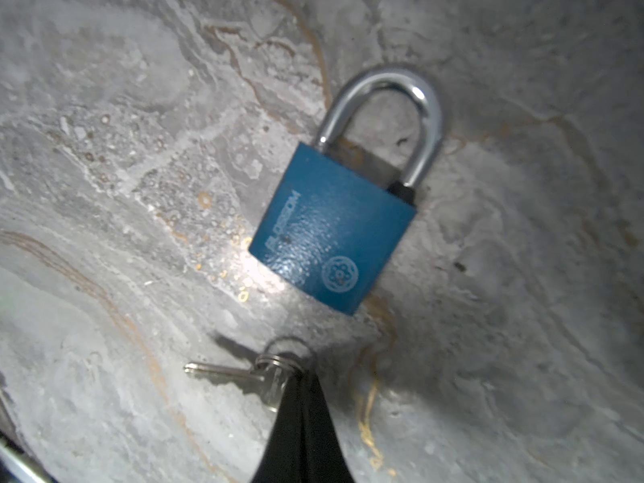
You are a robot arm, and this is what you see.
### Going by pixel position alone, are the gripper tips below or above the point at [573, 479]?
above

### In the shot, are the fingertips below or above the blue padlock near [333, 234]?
below

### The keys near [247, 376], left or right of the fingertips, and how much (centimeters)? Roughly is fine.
2cm to the left

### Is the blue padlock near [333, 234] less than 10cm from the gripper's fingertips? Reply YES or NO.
YES

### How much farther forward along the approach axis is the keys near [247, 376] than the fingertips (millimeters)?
8mm

